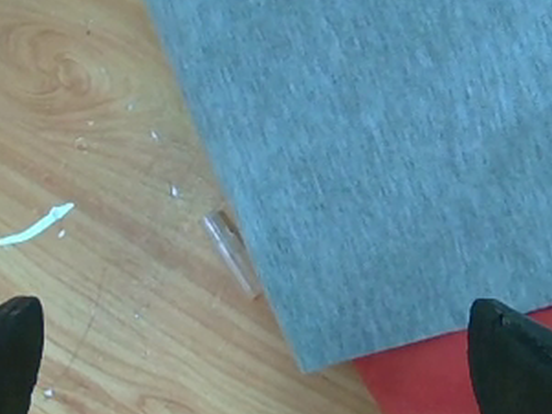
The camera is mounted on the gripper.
**Question:** Distance of the spot at pixel (213, 380) from the lens?
**Answer:** around 24.9 cm

**Question:** How far away from the viewer does the spot at pixel (305, 108) sit?
**Answer:** around 21.1 cm

**Question:** Could you estimate how far the spot at pixel (228, 59) is from the camera?
**Answer:** around 21.8 cm

**Question:** Find the distance between the spot at pixel (334, 286) and the camera.
**Answer:** around 21.4 cm

**Question:** is the spot at pixel (398, 348) further away than 27 cm from cam
Reply YES or NO.
**Answer:** NO

**Question:** Depth of the spot at pixel (530, 28) from the viewer?
**Answer:** around 19.9 cm

**Question:** depth of the spot at pixel (63, 251)
**Answer:** around 25.9 cm

